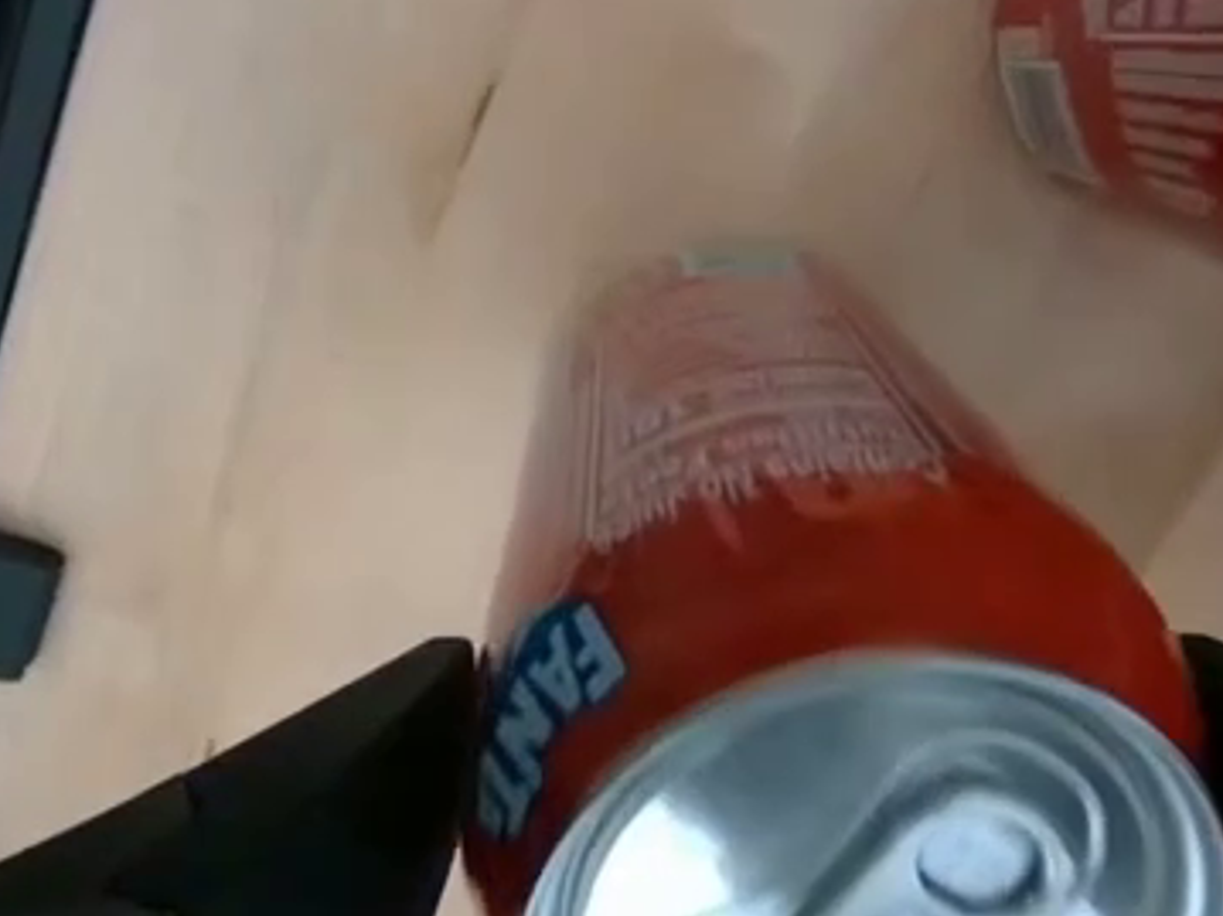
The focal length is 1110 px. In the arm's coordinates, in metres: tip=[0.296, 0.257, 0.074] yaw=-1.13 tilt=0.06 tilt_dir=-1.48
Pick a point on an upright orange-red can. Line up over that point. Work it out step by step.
Upright orange-red can: at (802, 757)
Going straight down, the gripper lands at: (829, 675)
Gap right in the picture: about -0.007 m
Gap up in the picture: about 0.015 m (as if seen from straight overhead; perspective puts the point's pixel below the landing spot)
Picture right, in the arm's axes = (cos(yaw), sin(yaw)) = (cos(-1.13), sin(-1.13)) = (0.427, -0.904)
Picture up, in the arm's axes = (-sin(yaw), cos(yaw)) = (0.904, 0.427)
Move = gap right * picture right + gap up * picture up = -0.007 * (0.427, -0.904) + 0.015 * (0.904, 0.427) = (0.011, 0.013) m
Target = tip + move = (0.296, 0.257) + (0.011, 0.013) = (0.307, 0.270) m
Length of the move = sqrt(0.011^2 + 0.013^2) = 0.017 m
Lined up to begin with (within 0.02 m)? 0.017 < 0.02, so yes
